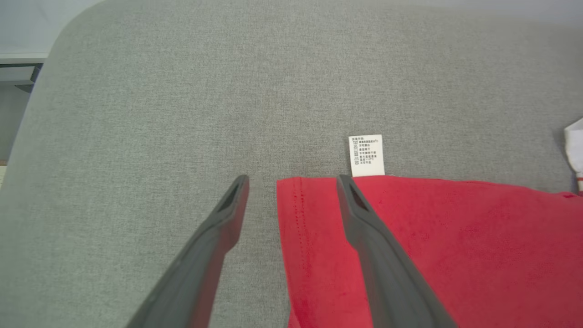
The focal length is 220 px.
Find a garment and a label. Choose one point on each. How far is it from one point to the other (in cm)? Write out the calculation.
Garment: at (433, 236), depth ≈ 15.0 cm
Label: at (365, 154), depth ≈ 17.1 cm
Gap in the image plane ≈ 7.0 cm
Depth gap = 17.1 − 15.0 = 2.1 cm
Straight-line distance = √(gap in the image plane² + depth gap²) = √(7.0² + 2.1²) = 7.3 cm
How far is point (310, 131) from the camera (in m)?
0.181
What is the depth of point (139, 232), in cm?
16.1
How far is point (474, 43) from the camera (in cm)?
22.3
